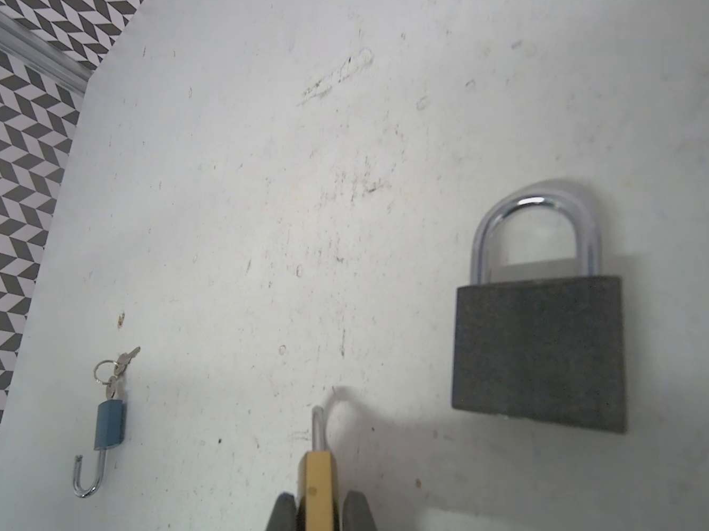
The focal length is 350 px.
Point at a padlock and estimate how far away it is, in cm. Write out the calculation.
Pixel: (537, 332)
Edges: (538, 420), (549, 185)
Size in pixels = sqrt((549 - 538)**2 + (420 - 185)**2) = 235 px
Physical size ~ 5.2 cm
Depth = focal length * physical size / size in pixels = 350 * 5.2 / 235 = 7.7 cm
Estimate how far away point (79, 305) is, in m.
0.338
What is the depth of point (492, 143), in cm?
9.8
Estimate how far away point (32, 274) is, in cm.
54.7
